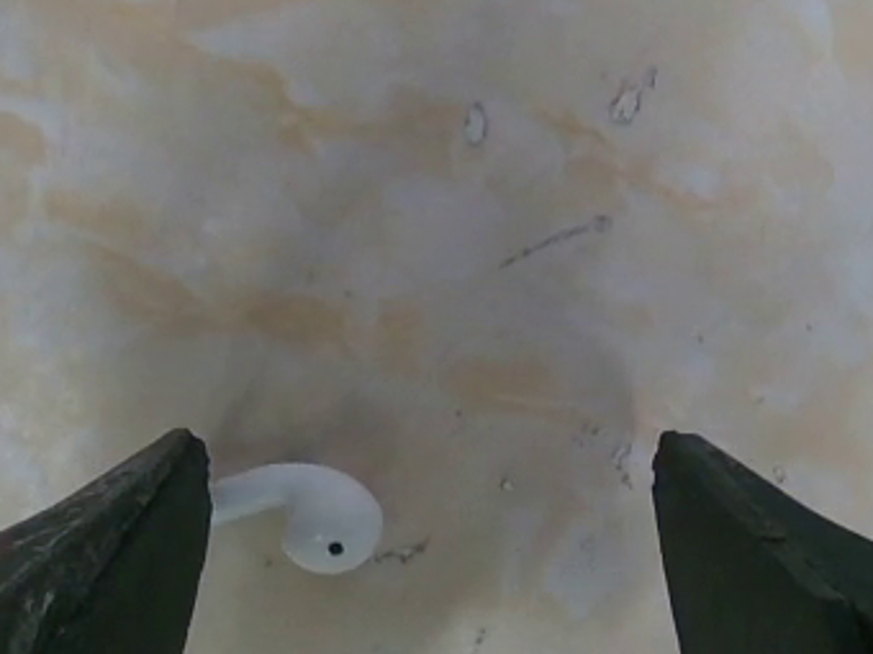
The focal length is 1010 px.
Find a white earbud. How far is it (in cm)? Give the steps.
Location: (317, 519)
Opposite edges: (230, 475), (375, 545)
Span in pixels = sqrt((375 - 230)**2 + (545 - 475)**2) = 161 px
Physical span ~ 2.5 cm
Distance from the camera = focal length * physical span / span in pixels = 1010 * 2.5 / 161 = 15.7 cm
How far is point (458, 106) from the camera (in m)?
0.154
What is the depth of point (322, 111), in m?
0.151
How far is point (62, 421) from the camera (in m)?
0.151
